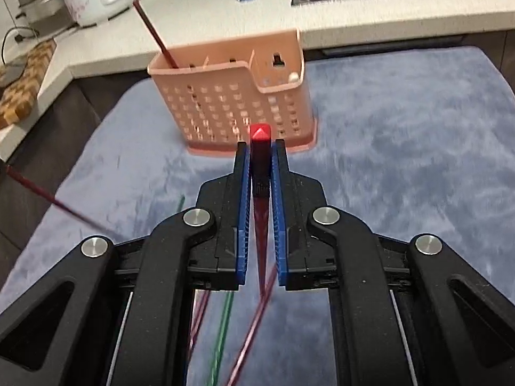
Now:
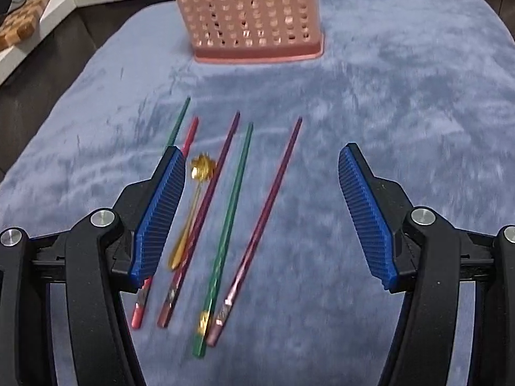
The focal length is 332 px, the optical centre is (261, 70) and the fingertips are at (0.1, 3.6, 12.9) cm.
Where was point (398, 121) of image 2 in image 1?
[388, 224]
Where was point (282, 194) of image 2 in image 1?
[272, 303]
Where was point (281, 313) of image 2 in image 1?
out of view
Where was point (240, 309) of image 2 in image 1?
out of view
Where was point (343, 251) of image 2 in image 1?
[326, 356]
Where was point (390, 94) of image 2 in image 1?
[382, 192]
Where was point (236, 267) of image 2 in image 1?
[231, 367]
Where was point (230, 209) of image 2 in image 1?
[224, 316]
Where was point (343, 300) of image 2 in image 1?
out of view
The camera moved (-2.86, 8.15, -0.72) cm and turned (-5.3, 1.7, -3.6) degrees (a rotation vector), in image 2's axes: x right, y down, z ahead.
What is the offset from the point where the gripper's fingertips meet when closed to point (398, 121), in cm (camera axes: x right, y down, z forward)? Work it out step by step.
Match in image 1: (388, 224)
Lens distortion: too large to triangulate
Estimated depth ≈ 31.1 cm
Right of the camera ≈ 13.8 cm
Down from the camera ≈ 5.1 cm
Offset = (right, down, depth) − fingertips = (13.8, 5.1, 31.1) − (0.1, 3.6, 12.9) = (13.7, 1.5, 18.2) cm
Would the fingertips close on that exact spot? no
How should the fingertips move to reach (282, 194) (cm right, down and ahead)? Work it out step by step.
Match in image 1: (272, 303)
Lens distortion: too large to triangulate
Estimated depth ≈ 27.6 cm
Right of the camera ≈ 1.9 cm
Down from the camera ≈ 10.8 cm
Offset = (right, down, depth) − fingertips = (1.9, 10.8, 27.6) − (0.1, 3.6, 12.9) = (1.8, 7.2, 14.7) cm
Would the fingertips close on that exact spot? no
